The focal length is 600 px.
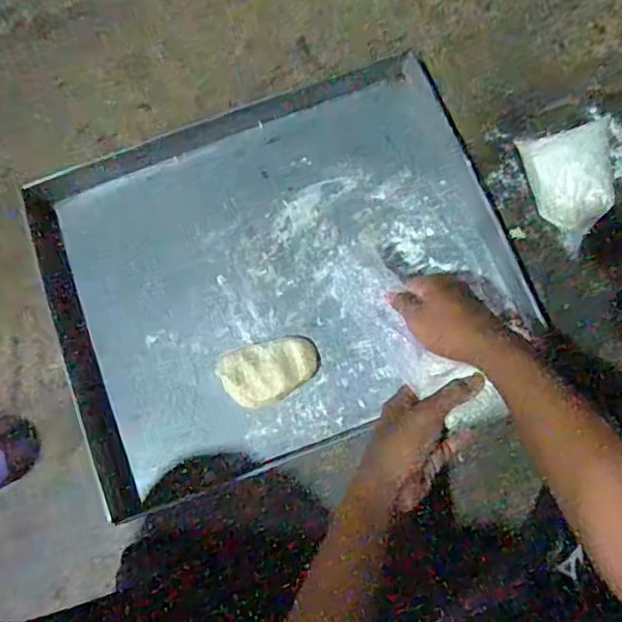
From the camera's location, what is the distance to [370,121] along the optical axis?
0.726 metres

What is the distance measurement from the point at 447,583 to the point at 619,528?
0.373ft

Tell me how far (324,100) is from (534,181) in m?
0.269

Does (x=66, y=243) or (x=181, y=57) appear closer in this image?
(x=66, y=243)

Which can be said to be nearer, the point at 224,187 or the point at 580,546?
the point at 580,546

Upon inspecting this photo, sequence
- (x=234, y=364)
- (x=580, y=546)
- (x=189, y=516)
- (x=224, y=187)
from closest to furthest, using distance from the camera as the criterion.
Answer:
(x=580, y=546), (x=189, y=516), (x=234, y=364), (x=224, y=187)

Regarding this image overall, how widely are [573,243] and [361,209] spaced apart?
24.3 cm

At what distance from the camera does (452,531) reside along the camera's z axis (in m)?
0.422

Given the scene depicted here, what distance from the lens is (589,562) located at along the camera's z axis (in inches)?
14.47

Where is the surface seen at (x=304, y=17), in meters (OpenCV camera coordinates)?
(-0.008, -0.385, 0.780)

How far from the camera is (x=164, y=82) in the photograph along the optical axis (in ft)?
2.545

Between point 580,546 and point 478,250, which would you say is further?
point 478,250

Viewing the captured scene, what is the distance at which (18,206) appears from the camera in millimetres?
731

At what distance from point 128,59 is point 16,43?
142 millimetres

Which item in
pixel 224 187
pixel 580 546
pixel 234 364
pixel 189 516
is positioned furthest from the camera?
pixel 224 187

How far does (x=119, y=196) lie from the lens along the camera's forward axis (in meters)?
0.719

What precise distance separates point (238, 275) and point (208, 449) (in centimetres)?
20.2

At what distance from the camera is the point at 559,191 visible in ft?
2.203

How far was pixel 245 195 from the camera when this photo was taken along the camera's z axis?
724 millimetres

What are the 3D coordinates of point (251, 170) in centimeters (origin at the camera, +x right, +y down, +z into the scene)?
(-7.2, -17.1, 72.6)

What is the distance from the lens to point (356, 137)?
728 millimetres

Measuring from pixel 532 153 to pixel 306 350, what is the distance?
13.59 inches

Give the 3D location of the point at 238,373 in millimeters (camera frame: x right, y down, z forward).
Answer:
(-79, 68, 650)
